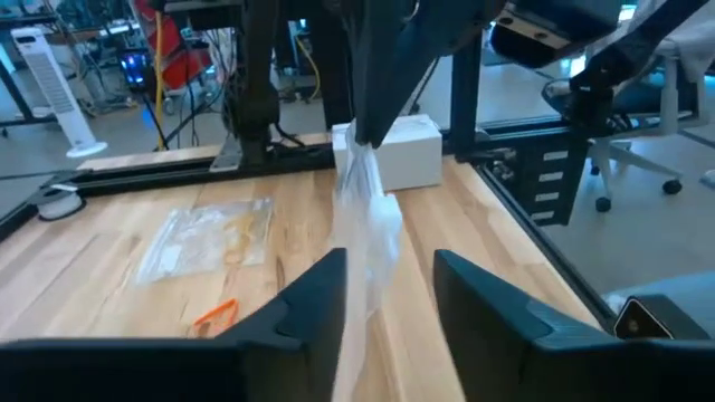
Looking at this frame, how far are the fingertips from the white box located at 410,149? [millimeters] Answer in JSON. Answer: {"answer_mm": 426}
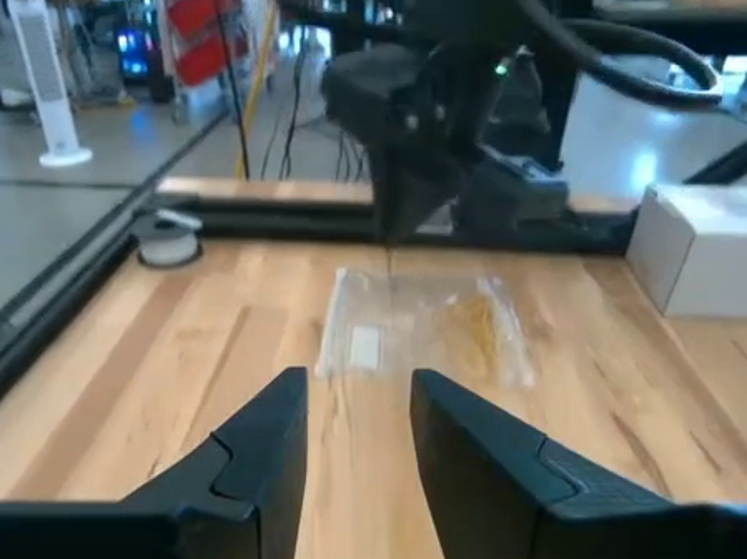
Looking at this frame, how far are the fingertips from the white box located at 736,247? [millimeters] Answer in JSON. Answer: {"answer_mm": 446}
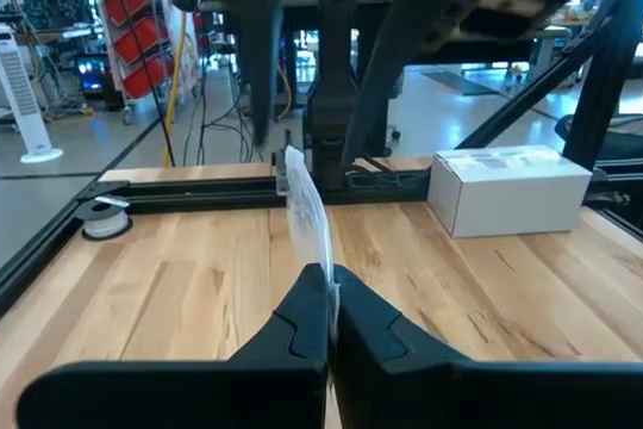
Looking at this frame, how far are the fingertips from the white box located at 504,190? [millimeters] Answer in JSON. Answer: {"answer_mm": 425}
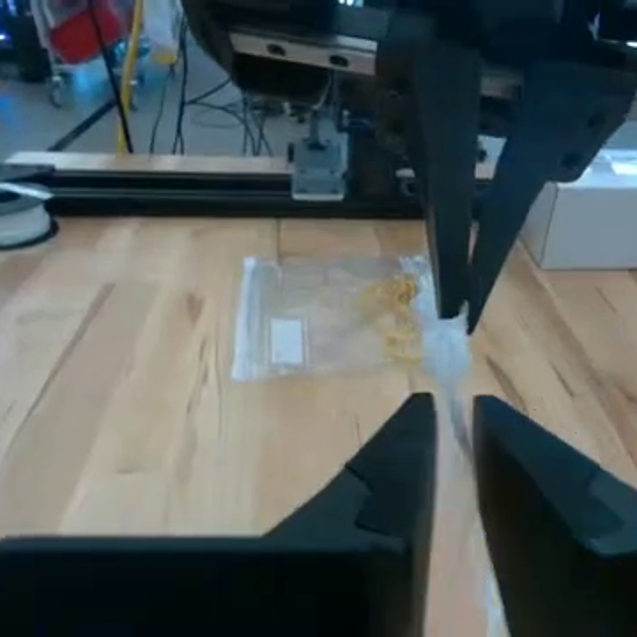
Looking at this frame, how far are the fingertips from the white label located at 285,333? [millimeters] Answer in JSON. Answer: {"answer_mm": 306}
